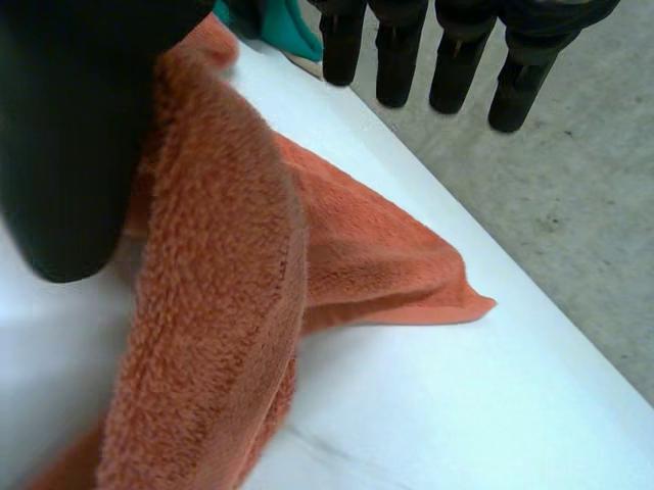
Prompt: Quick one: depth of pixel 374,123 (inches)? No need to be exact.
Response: 25 in

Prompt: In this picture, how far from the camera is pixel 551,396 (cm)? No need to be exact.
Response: 35 cm

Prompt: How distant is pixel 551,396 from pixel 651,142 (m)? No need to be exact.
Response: 0.35 m

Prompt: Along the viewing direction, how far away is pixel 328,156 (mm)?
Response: 406 mm

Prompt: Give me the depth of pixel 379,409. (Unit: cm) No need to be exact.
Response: 21 cm

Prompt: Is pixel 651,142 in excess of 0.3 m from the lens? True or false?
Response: true

